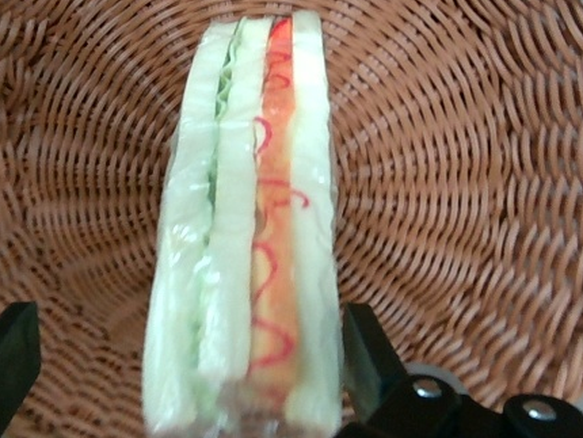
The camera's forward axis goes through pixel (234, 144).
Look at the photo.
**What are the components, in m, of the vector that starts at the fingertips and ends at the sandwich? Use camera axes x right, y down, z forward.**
(0.016, -0.021, -0.023)

